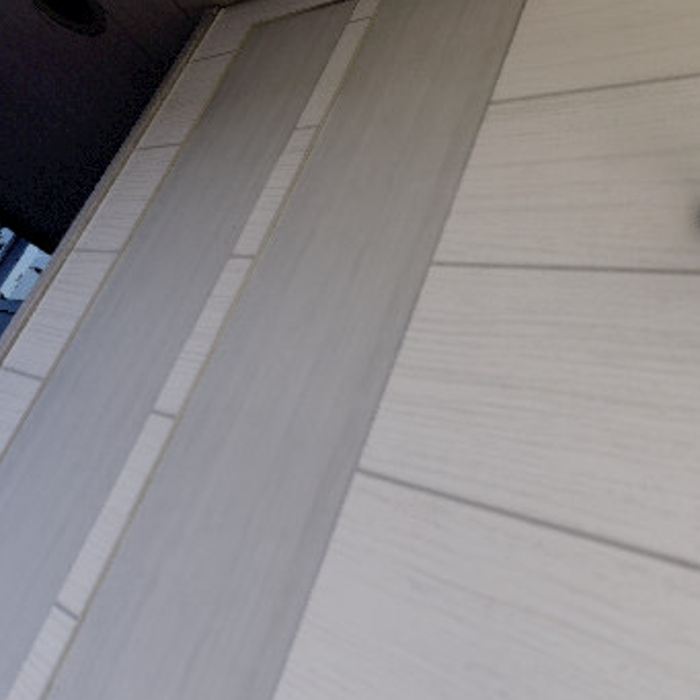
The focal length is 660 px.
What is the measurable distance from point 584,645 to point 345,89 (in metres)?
0.75

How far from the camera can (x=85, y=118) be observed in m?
1.92

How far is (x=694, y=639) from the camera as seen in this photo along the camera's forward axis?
1.40 ft

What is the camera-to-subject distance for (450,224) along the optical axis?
0.68 meters

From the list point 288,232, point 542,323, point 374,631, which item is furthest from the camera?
point 288,232

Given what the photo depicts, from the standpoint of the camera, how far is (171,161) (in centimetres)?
107

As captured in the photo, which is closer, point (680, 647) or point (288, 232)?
point (680, 647)

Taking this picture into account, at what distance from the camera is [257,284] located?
0.81m

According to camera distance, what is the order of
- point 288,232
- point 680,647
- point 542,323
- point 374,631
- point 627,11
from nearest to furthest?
point 680,647
point 374,631
point 542,323
point 627,11
point 288,232

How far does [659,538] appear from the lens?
1.50 feet

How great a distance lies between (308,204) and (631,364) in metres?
0.46

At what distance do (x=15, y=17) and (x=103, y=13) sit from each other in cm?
32

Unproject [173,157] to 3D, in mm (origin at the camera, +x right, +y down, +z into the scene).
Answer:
(-299, -330, 1075)

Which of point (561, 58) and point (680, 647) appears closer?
point (680, 647)

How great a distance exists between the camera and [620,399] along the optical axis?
1.68ft

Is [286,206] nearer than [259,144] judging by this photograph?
Yes

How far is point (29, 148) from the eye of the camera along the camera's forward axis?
7.50 ft

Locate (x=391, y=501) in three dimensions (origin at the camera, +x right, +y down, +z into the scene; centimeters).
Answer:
(3, 12, 58)

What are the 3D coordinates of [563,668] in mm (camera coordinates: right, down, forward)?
(139, 204, 457)

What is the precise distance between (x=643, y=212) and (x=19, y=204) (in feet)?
9.74

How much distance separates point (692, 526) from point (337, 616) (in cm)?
28

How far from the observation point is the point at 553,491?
51 cm

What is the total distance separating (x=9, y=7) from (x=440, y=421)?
1608mm
